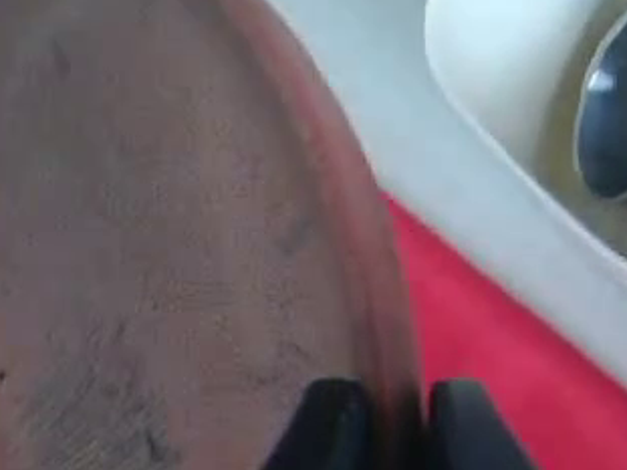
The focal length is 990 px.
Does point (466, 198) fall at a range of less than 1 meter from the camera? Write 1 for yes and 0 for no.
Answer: 1
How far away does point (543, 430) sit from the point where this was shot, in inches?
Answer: About 16 inches.
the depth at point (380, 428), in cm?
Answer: About 11 centimeters from the camera.
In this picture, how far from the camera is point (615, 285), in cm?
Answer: I'd say 41 centimeters.
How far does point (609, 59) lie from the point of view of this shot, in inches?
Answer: I'd estimate 15 inches.
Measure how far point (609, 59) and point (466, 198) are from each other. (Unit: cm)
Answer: Best guess: 12 centimeters.
